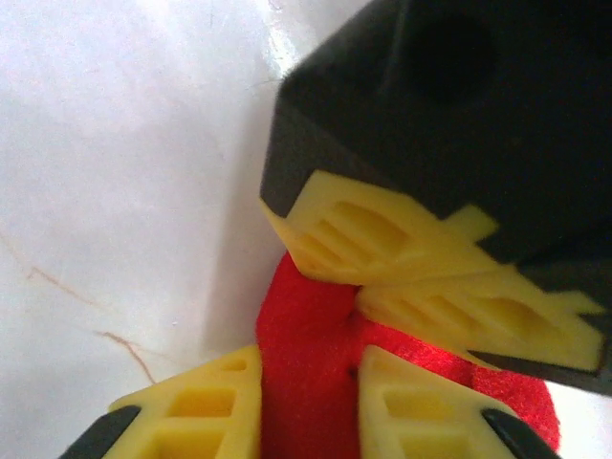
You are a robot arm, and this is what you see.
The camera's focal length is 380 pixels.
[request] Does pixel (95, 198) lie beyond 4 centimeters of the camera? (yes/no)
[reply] yes
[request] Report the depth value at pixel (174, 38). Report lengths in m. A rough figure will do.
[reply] I'd estimate 0.09 meters.
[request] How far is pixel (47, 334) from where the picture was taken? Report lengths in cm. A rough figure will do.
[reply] The depth is 8 centimeters.
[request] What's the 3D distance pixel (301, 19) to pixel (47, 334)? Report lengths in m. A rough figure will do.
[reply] About 0.10 meters.
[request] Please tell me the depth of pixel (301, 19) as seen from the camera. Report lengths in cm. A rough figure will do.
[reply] Depth: 11 centimeters.
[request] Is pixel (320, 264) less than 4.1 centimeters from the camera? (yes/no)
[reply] no
